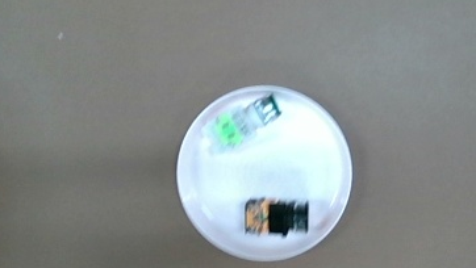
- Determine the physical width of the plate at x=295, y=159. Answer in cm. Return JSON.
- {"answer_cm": 18.5}
